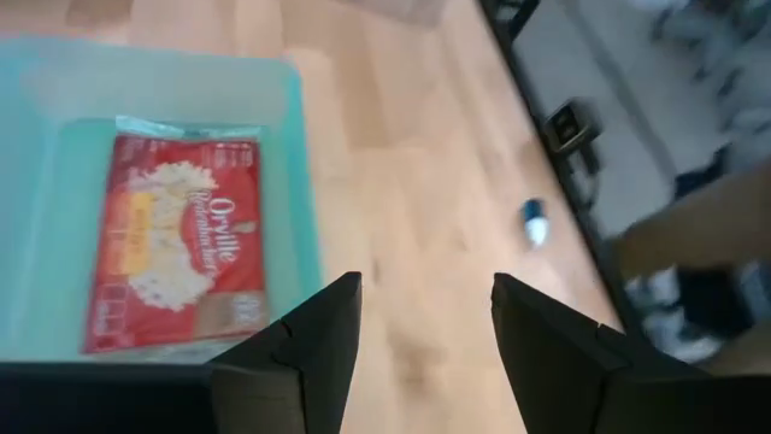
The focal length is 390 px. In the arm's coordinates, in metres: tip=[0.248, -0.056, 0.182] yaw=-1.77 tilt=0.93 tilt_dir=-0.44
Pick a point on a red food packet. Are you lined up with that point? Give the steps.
Red food packet: pixel (177, 289)
Spot straight below the gripper: (319, 387)
Gap right in the picture ~ -0.101 m
Gap up in the picture ~ 0.053 m
Picture right, in the arm's axes = (cos(yaw), sin(yaw)) = (cos(-1.77), sin(-1.77)) = (-0.198, -0.980)
Picture up, in the arm's axes = (-sin(yaw), cos(yaw)) = (0.980, -0.198)
Move = gap right * picture right + gap up * picture up = -0.101 * (-0.198, -0.980) + 0.053 * (0.980, -0.198) = (0.072, 0.088) m
Target = tip + move = (0.248, -0.056) + (0.072, 0.088) = (0.320, 0.032) m
Length of the move = sqrt(0.072**2 + 0.088**2) = 0.114 m
Lined up (within 0.02 m)? 0.114 >= 0.02, so no
